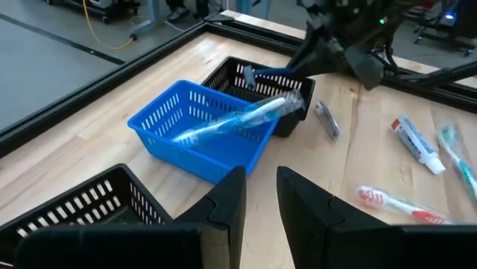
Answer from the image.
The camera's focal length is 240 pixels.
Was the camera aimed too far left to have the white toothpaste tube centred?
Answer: yes
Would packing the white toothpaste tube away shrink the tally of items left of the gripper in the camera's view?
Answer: no
